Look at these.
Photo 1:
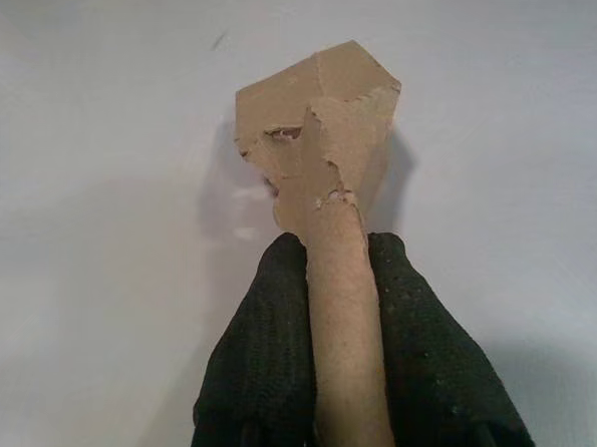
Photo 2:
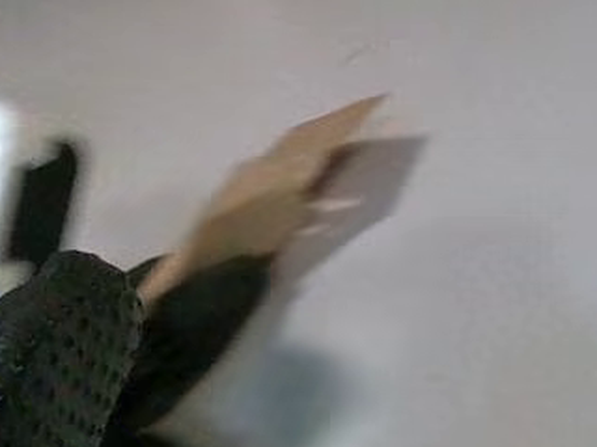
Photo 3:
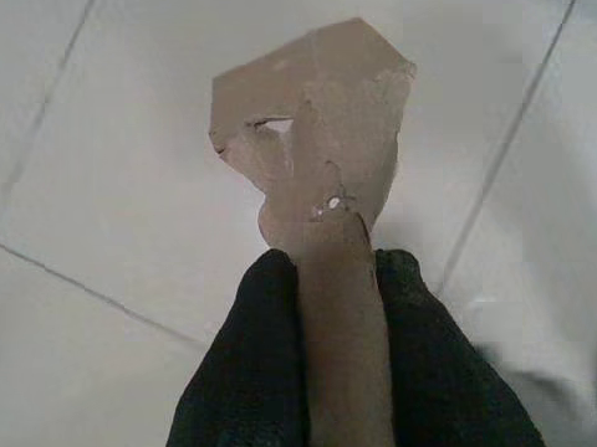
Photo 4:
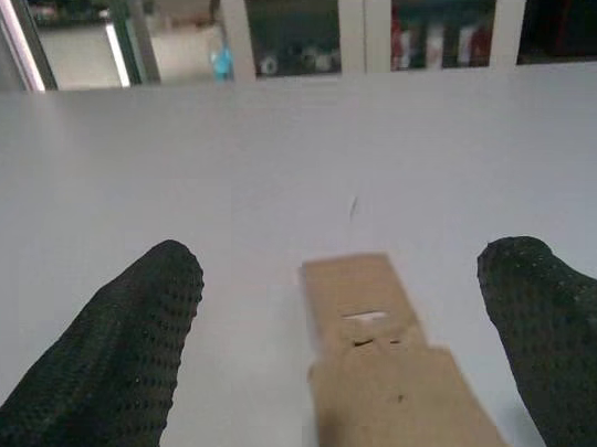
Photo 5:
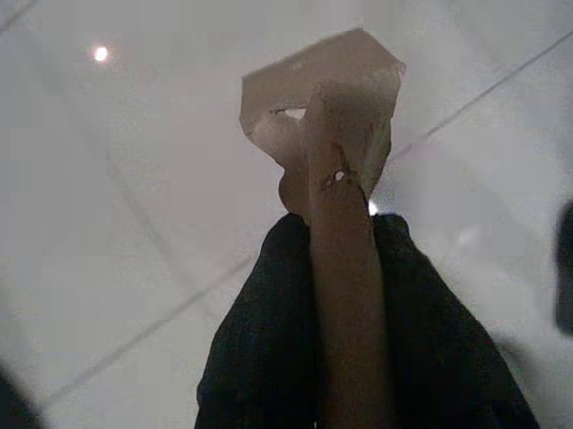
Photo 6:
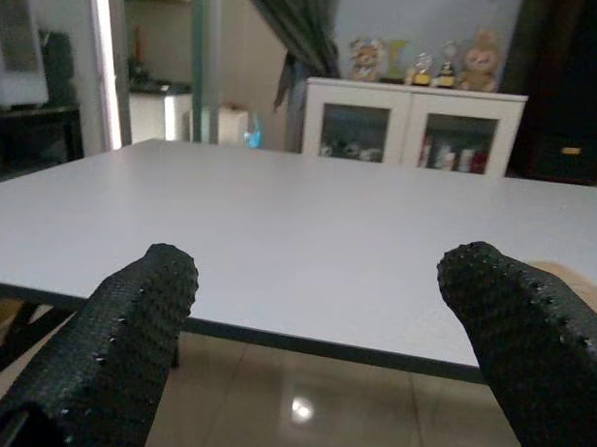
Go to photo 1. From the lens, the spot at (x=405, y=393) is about 2.4 inches away.
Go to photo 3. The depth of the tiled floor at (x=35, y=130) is 26.2 inches.
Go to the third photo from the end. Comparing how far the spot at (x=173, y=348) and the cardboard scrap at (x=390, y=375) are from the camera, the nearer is the spot at (x=173, y=348).
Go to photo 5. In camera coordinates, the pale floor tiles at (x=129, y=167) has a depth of 26.7 inches.
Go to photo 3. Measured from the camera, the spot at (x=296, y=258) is 3.5 inches away.
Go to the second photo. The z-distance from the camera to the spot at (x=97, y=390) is 3.6 inches.
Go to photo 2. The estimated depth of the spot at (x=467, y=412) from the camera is 8.4 inches.
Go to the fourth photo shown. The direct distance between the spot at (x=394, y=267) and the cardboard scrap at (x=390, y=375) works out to 3.8 inches.
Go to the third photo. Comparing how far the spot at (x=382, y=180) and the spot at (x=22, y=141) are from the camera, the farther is the spot at (x=22, y=141).
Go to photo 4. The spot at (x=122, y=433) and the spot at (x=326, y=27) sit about 41.9 inches from each other.
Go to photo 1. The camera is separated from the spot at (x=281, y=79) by 5.6 inches.
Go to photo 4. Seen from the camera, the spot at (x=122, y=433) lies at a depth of 2.5 inches.
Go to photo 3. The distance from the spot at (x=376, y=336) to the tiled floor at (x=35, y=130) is 28.0 inches.
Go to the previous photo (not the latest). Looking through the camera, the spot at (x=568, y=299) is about 21.0 inches away.
